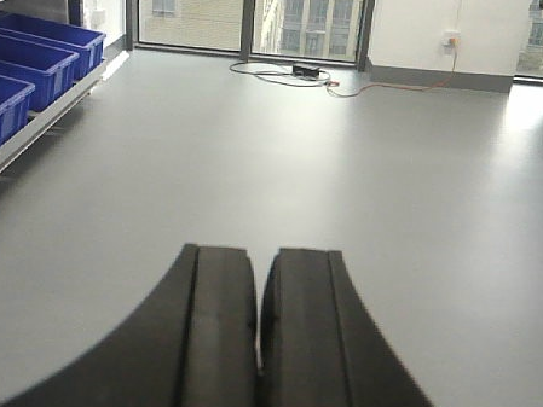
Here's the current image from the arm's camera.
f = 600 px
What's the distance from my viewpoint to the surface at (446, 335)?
63.5 inches from the camera.
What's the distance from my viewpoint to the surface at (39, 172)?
86.2 inches from the camera.
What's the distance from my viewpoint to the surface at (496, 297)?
70.4 inches from the camera.
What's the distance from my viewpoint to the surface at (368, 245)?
76.7 inches from the camera.
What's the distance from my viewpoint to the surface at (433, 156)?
105.4 inches from the camera.
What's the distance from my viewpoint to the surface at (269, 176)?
90.3 inches from the camera.
